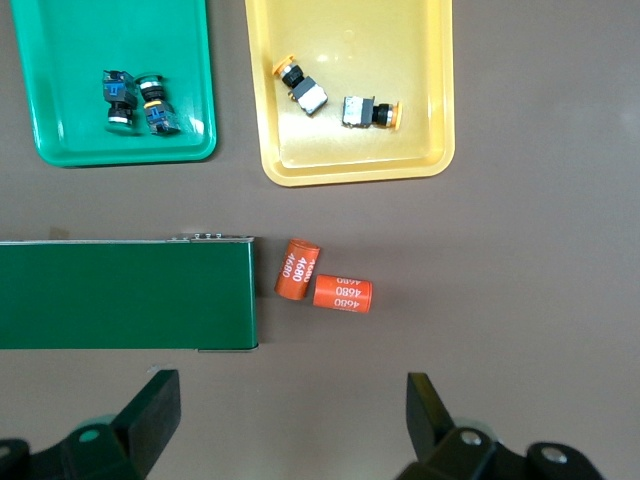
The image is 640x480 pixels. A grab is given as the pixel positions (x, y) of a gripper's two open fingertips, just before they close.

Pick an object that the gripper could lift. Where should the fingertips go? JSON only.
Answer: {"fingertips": [[338, 311], [345, 271]]}

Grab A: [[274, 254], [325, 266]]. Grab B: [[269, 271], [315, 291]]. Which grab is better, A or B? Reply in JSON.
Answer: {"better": "A", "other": "blocked"}

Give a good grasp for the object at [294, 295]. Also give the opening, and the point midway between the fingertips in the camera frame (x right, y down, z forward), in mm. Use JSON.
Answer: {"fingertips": [[276, 261], [317, 273]], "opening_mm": 63, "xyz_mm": [-37, 38, 572]}

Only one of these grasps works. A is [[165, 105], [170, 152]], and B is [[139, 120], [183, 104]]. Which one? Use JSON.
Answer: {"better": "B", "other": "finger_hits_object"}

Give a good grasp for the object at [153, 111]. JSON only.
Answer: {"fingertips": [[149, 137], [171, 81]]}

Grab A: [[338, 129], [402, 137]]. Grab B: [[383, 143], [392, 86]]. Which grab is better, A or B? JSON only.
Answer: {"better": "B", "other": "slips"}

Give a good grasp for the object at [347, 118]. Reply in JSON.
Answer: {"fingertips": [[369, 135], [373, 94]]}

